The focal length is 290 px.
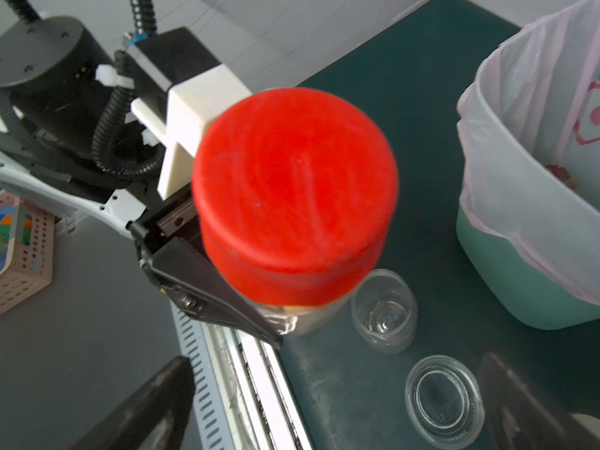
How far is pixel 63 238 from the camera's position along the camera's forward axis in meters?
0.675

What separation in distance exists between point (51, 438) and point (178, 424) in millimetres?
554

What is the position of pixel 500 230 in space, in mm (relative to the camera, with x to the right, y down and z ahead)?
(162, 4, 219)

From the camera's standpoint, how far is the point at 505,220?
0.215m

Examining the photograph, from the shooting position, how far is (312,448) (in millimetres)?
376

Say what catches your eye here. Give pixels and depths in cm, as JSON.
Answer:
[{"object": "short jar", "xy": [444, 401], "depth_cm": 34.8}]

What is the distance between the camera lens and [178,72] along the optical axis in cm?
13.0

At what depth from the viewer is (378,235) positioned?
0.078 m

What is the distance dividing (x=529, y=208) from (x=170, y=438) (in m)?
0.233

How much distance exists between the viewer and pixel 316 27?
2.160 feet

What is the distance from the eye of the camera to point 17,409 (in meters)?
0.525

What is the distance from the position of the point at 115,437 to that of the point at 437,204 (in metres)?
0.477

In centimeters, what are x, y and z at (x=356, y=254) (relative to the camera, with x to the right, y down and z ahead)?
(1.5, 0.7, 7.5)

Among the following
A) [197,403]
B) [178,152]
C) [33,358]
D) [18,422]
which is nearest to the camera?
[178,152]

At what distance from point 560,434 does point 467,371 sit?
350 mm

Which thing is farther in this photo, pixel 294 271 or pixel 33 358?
pixel 33 358

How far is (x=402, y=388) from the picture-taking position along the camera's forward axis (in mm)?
370

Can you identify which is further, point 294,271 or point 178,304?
point 178,304
